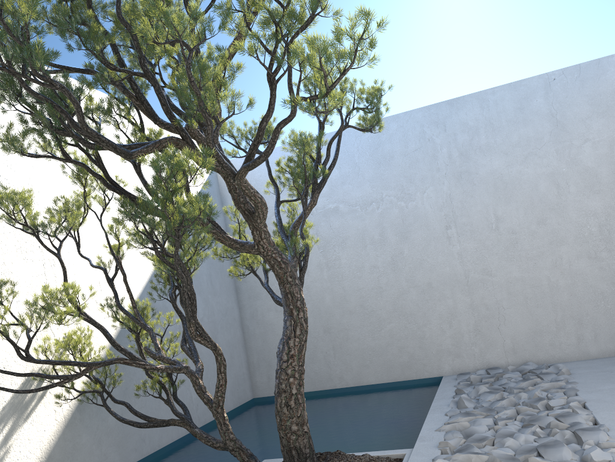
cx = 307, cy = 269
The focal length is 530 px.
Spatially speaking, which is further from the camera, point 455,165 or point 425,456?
point 455,165

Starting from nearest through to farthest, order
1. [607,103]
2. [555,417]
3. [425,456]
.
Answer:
[425,456], [555,417], [607,103]

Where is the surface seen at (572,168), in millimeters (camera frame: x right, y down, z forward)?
(2513, -960, 5033)

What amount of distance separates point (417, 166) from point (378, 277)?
122 centimetres

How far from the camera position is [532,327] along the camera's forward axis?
5.14 meters

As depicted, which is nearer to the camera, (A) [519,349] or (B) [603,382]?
(B) [603,382]

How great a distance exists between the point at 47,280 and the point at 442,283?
3630 millimetres

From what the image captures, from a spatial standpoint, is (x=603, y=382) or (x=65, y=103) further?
(x=603, y=382)

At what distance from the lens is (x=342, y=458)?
2.88 meters

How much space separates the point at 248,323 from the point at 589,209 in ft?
12.1

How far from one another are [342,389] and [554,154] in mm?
3179

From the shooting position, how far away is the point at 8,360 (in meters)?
3.16

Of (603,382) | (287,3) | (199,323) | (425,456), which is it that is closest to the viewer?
(287,3)

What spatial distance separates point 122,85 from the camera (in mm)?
2575

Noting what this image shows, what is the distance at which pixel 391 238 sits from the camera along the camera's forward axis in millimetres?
5581

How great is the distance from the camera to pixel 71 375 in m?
2.65

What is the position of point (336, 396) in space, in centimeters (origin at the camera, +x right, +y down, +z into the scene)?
(31, 133, 559)

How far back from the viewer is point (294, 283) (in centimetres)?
288

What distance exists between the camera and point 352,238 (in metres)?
5.72

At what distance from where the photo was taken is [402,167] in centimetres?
555

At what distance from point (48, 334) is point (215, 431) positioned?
1947 millimetres

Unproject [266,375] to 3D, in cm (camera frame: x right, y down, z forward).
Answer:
(-46, 120, 603)

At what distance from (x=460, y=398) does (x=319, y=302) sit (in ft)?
7.11
